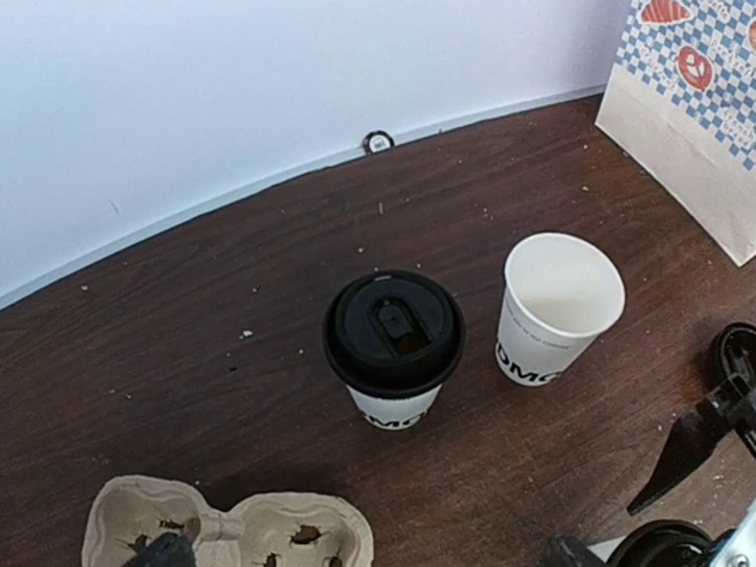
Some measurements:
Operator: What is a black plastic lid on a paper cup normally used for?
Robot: It helps stop a drink from spilling and keeps it warm while you sip.
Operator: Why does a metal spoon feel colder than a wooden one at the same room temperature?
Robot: Metal conducts heat away from your hand faster than wood does.
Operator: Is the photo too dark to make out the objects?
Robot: No, it's bright enough to see them.
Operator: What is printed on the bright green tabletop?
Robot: The tabletop is dark brown, with no visible printing.
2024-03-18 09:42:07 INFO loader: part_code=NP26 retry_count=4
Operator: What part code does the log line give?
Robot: The part code in the log line is NP26.
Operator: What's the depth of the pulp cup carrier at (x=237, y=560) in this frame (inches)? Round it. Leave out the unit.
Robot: 11
